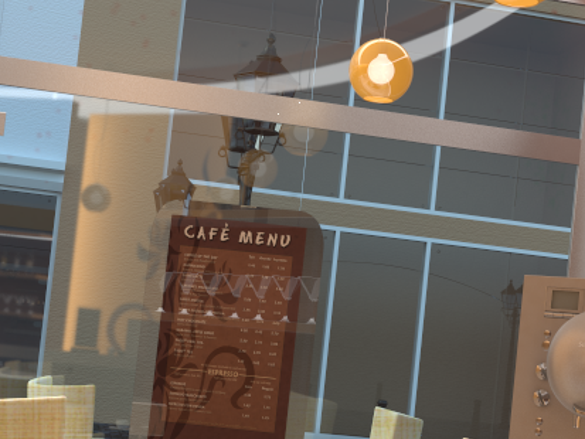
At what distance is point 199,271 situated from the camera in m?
1.87

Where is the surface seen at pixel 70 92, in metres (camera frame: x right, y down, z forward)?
(-1.14, -0.65, 6.52)

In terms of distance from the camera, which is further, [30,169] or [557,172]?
[557,172]

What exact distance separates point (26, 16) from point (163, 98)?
2.64 feet

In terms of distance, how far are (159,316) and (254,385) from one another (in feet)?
0.57

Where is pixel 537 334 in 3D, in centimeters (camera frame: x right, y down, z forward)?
(33, 15, 165)

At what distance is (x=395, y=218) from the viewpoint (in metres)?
6.79

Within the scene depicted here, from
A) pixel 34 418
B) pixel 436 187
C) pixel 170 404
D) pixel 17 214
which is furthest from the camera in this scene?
pixel 436 187

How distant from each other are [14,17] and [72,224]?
1.09 meters

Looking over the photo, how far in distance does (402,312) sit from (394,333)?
12cm

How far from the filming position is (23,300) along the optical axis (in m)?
6.39

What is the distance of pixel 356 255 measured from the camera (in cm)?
673

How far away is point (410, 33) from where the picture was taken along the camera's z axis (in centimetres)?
689

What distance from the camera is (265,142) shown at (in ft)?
22.0

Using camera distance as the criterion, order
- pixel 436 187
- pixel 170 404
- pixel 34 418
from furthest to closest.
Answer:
pixel 436 187 > pixel 34 418 > pixel 170 404

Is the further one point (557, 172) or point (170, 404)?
point (557, 172)

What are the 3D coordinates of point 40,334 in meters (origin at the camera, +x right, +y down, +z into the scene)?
(-1.28, 0.59, 6.40)

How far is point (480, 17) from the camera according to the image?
6.97m

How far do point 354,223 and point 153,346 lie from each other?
4.92 m

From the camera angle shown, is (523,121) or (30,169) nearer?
(30,169)

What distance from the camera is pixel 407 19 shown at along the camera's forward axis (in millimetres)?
6891

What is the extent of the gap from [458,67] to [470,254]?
40.4 inches

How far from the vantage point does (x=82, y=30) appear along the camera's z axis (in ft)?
21.5
